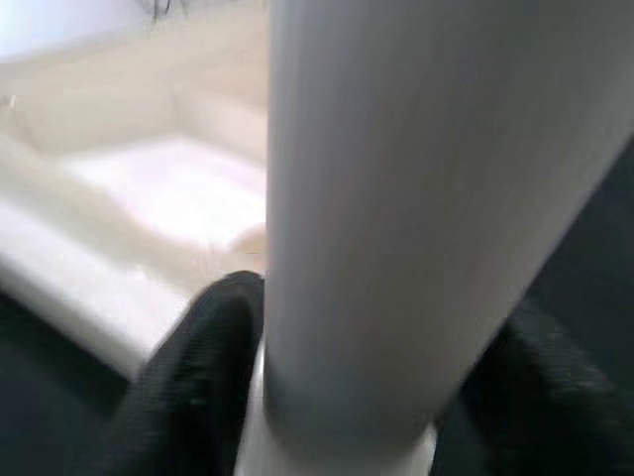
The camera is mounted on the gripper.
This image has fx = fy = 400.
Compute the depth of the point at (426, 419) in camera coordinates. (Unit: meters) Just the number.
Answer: 0.067
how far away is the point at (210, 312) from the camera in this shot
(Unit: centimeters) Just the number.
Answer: 7.1
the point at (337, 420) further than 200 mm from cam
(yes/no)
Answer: No.
